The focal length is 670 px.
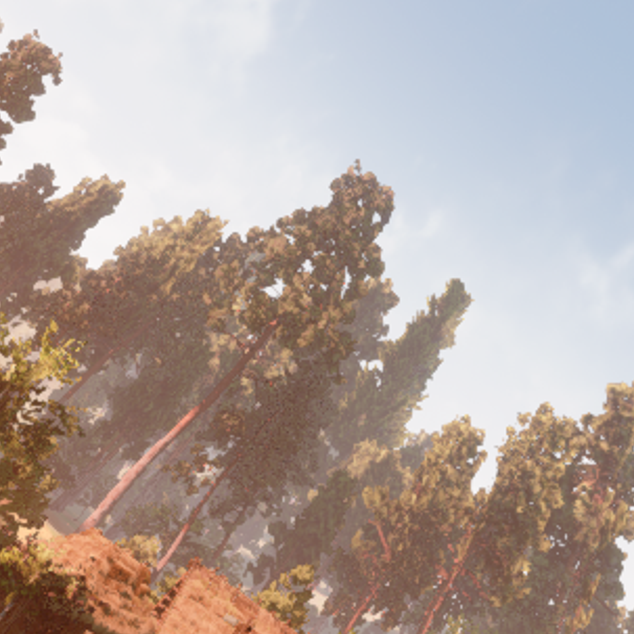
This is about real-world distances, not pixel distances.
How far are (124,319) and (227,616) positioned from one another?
40.1 metres

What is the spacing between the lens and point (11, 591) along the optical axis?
37.8m

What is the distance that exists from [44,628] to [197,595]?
11220mm

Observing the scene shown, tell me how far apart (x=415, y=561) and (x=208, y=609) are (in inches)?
1550

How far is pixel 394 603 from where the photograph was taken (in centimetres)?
7964

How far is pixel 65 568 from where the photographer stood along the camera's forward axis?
40.5m

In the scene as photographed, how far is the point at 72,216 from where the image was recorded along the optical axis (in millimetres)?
84808

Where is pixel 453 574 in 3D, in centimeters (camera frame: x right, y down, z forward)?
(1652, 2898, 7943)

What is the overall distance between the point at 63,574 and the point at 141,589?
5344 millimetres

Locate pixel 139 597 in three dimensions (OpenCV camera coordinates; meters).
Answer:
(-9.28, 15.30, 42.18)

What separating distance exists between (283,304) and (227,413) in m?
13.2

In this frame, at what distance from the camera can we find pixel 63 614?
38.4 m

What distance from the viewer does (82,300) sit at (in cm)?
7841

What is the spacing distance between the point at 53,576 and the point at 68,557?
407cm

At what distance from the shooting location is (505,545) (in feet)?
264

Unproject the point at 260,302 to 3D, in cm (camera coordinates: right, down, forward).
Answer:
(-532, -214, 7566)

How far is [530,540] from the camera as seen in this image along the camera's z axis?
7980 cm

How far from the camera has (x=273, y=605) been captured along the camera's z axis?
56.3 metres
